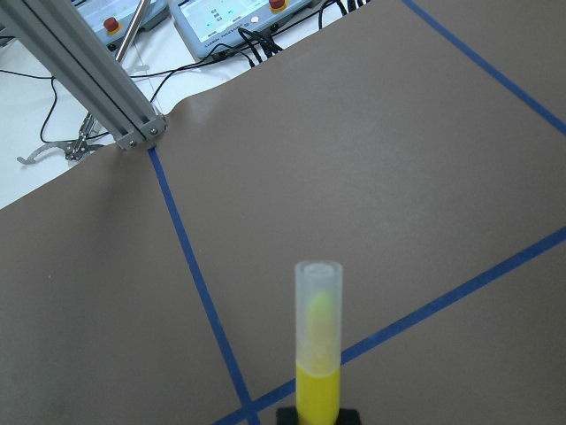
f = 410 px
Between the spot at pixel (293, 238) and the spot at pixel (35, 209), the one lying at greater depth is the spot at pixel (35, 209).
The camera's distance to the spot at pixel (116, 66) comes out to 47.3 cm.
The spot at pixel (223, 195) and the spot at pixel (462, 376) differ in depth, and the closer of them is the spot at pixel (462, 376).
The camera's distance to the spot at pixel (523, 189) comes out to 38.4 cm.
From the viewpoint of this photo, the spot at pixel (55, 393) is 41.7 cm away.
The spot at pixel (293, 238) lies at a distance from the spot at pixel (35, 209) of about 37.3 cm.
